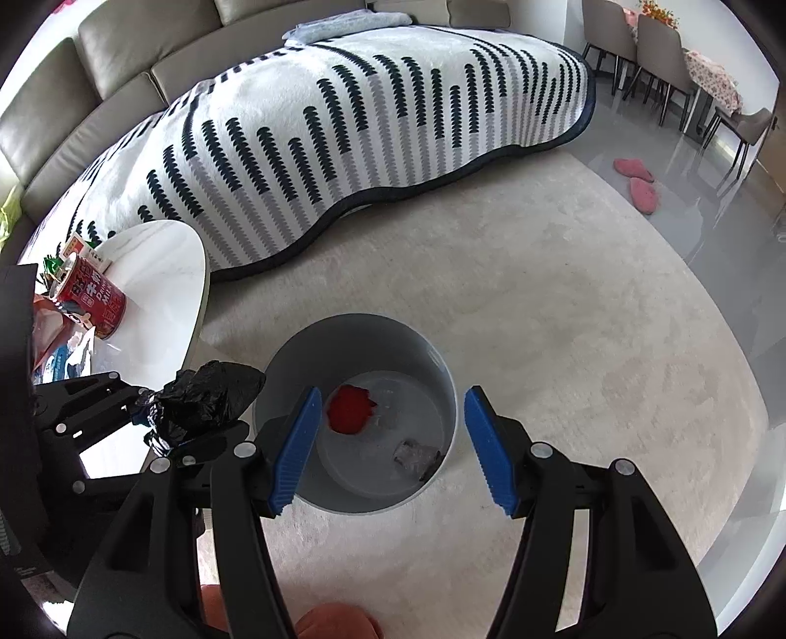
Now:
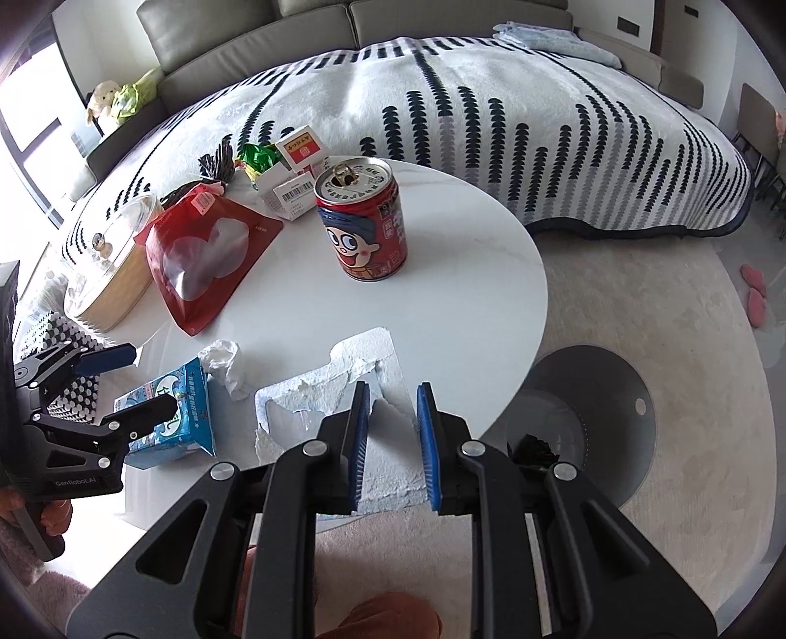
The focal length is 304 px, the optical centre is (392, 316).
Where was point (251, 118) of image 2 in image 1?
[72, 221]
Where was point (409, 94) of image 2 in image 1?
[164, 151]
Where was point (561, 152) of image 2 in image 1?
[315, 133]
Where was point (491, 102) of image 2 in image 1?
[228, 123]
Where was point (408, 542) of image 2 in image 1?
[311, 554]
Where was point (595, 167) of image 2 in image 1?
[364, 130]
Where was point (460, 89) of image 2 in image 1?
[203, 125]
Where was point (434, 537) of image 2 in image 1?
[330, 543]
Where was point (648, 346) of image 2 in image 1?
[504, 280]
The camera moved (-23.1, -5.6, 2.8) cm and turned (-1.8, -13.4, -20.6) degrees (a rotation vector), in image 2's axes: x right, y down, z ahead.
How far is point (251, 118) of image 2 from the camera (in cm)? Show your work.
In image 1: (72, 221)
Lens distortion: too large to triangulate
Depth ≈ 48.1 cm
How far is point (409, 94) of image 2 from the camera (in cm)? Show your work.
In image 1: (164, 151)
Lens distortion: too large to triangulate
Depth ≈ 43.5 cm
